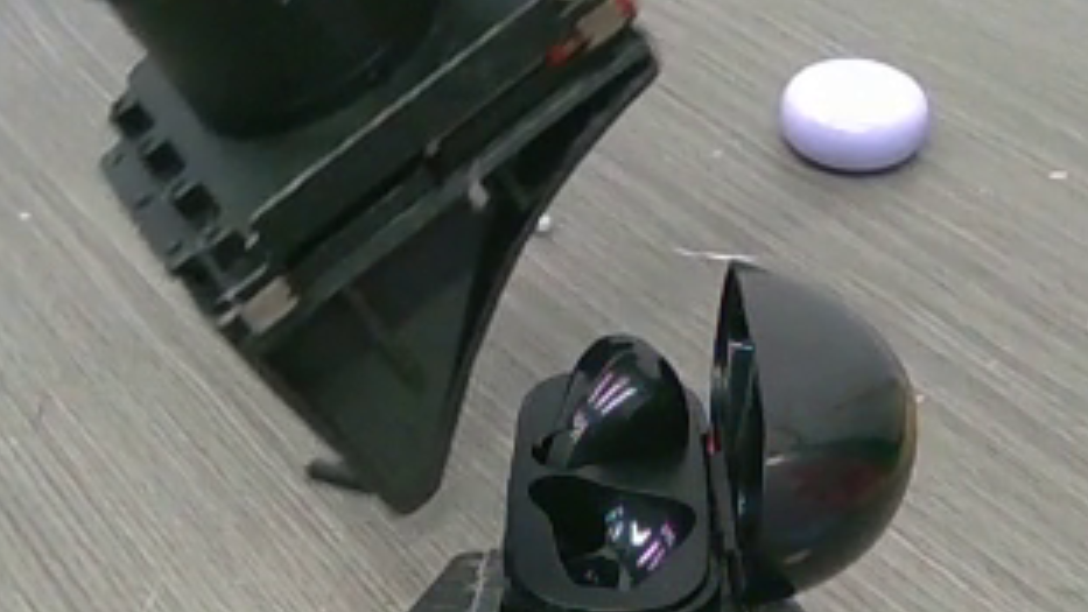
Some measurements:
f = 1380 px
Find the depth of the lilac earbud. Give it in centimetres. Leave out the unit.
44.4
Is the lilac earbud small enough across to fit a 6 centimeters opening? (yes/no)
Yes
